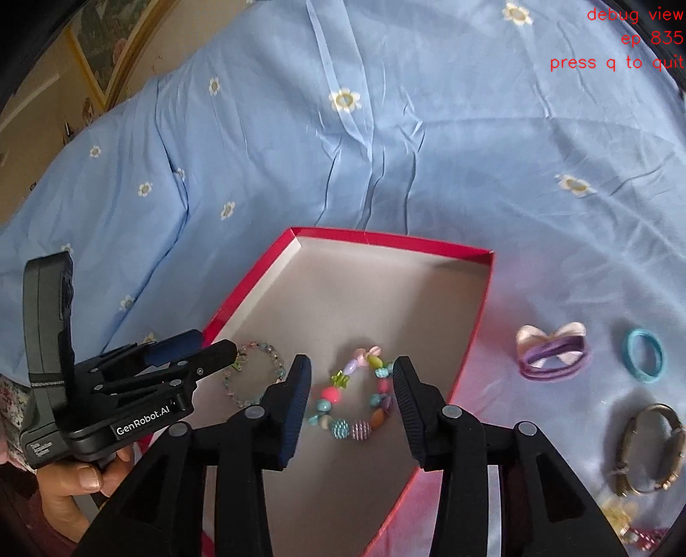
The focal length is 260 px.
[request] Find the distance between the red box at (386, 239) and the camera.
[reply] Estimated at 21.9 cm.
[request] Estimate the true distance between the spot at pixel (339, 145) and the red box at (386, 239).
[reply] The distance is about 22.4 cm.
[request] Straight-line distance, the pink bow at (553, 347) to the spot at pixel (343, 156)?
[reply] About 35.8 cm.
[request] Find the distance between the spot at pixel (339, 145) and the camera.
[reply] About 35.1 cm from the camera.
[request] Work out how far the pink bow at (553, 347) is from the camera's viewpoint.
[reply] Roughly 11.8 cm from the viewpoint.
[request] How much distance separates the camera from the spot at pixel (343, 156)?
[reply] That's 35.4 cm.
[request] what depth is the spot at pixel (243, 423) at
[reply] Roughly 7.1 cm.
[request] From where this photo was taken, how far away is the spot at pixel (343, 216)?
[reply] The spot at pixel (343, 216) sits about 33.1 cm away.
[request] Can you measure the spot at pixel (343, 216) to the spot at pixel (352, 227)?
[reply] Straight line: 3.4 cm.
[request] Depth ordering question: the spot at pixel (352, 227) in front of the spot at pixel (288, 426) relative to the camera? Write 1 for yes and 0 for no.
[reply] 0
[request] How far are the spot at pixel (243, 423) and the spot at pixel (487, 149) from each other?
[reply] 35.1 cm or so.
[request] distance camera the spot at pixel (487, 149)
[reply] Close to 25.6 cm.
